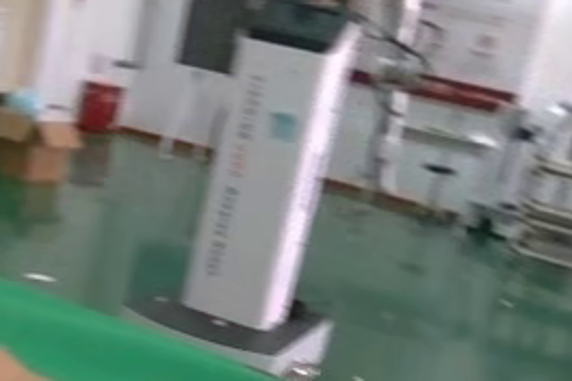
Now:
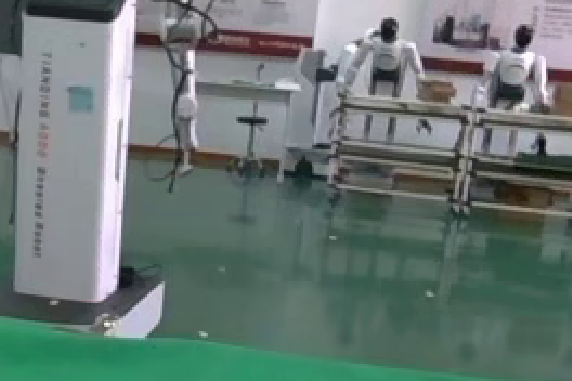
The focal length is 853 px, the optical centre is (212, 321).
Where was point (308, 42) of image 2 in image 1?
[511, 98]
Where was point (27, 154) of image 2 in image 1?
[220, 173]
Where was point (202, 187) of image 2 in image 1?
[377, 229]
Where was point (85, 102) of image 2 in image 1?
[287, 130]
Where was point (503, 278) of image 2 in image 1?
out of view
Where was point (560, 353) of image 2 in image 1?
out of view
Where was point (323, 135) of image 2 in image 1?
[512, 195]
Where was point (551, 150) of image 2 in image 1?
out of view
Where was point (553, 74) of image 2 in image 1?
out of view
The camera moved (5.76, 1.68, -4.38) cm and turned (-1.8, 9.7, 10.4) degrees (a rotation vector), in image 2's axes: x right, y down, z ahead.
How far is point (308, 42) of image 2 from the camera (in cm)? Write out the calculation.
Same point in image 1: (511, 98)
Lens distortion: small
Corrected for the turn = (511, 98) rotated by (1.8, -9.7, -10.4) degrees = (314, 42)
Parallax in x = 314 − 308 = 6 px, too small to triangulate
Depth by eye ≈ 638.2 cm
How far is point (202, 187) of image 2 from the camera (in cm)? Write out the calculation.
Same point in image 1: (377, 229)
Lens distortion: small
Corrected for the turn = (377, 229) rotated by (1.8, -9.7, -10.4) degrees = (210, 189)
Parallax in x = 210 − 202 = 8 px, too small to triangulate
Depth by eye ≈ 606.2 cm
